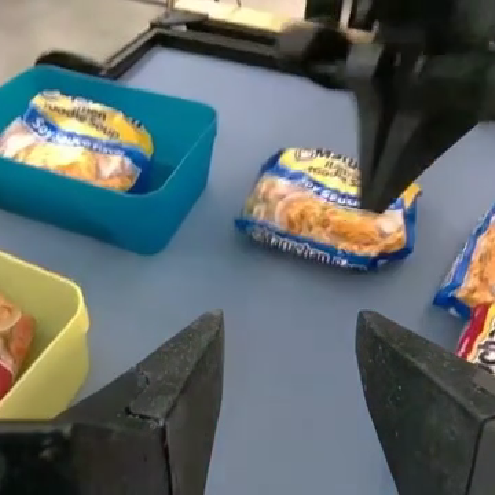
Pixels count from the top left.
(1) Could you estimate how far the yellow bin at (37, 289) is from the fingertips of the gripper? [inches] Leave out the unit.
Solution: 7.7
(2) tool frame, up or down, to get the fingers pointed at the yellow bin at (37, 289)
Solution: down
